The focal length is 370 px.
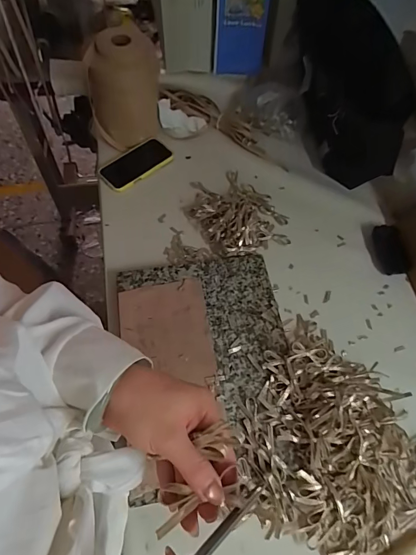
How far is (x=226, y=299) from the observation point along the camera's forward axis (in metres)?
0.68

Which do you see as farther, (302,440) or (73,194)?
(73,194)

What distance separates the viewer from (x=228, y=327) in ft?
2.13

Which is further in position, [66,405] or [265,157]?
[265,157]

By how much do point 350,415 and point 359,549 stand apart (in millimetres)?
171

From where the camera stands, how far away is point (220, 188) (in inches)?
33.62

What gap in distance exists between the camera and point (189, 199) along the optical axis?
0.82 metres

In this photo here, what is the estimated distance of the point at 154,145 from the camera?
88.8 cm

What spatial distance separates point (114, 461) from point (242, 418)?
1.010ft

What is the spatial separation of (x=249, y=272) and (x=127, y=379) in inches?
17.76

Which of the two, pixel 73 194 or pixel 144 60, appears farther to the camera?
pixel 73 194

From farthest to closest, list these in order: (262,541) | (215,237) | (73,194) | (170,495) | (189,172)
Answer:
(73,194)
(189,172)
(215,237)
(262,541)
(170,495)

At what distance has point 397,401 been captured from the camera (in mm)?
604

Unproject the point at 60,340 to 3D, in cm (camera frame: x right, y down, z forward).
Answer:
(-12.0, 5.1, 30.8)

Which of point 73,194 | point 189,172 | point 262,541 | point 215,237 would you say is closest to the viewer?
point 262,541

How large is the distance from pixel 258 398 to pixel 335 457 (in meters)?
0.14

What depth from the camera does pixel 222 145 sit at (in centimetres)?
89.1

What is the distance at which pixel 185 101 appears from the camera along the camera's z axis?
92.8 centimetres

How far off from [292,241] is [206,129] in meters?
0.36

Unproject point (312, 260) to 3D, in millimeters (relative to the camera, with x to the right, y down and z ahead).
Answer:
(211, -34, 743)

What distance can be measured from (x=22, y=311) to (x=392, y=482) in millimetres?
556

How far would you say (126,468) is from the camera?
30.5 centimetres

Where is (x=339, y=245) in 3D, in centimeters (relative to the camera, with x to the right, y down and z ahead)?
(27.1, -6.6, 75.8)
